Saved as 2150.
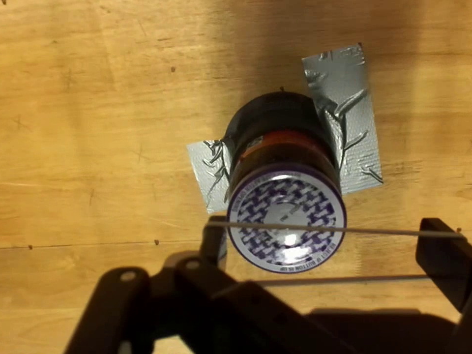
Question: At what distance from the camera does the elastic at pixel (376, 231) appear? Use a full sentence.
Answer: The elastic at pixel (376, 231) appears at a camera distance of 13.1 inches.

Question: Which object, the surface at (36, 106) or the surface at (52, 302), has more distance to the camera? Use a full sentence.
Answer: Of the two, the surface at (36, 106) and the surface at (52, 302), the farther is the surface at (52, 302).

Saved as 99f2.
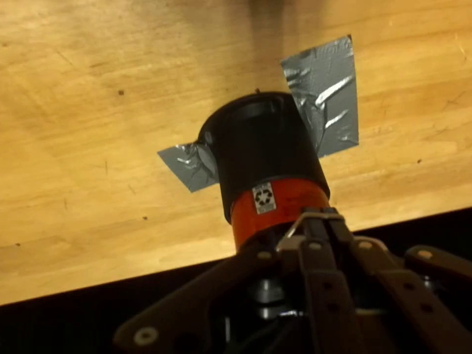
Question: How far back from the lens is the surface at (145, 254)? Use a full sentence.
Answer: The depth of the surface at (145, 254) is 17.8 inches.

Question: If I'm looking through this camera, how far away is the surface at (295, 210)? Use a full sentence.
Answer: The camera sees the surface at (295, 210) at a depth of 8.7 inches.

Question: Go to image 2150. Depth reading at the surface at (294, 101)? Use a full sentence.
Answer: The distance between the lens and the surface at (294, 101) is 11.6 inches.

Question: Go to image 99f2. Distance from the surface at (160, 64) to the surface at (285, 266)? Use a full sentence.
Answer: In the real scene, the surface at (285, 266) and the surface at (160, 64) are separated by 6.3 inches, point to point.

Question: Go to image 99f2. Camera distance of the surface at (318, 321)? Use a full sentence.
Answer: The camera is separated from the surface at (318, 321) by 3.2 inches.

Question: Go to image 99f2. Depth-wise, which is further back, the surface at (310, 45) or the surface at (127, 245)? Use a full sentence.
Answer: Between the surface at (310, 45) and the surface at (127, 245), the greater distance from the camera belongs to the surface at (127, 245).

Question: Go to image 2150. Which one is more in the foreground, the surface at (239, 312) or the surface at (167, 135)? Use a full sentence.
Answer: Of the surface at (167, 135) and the surface at (239, 312), the one nearer the lens is the surface at (239, 312).

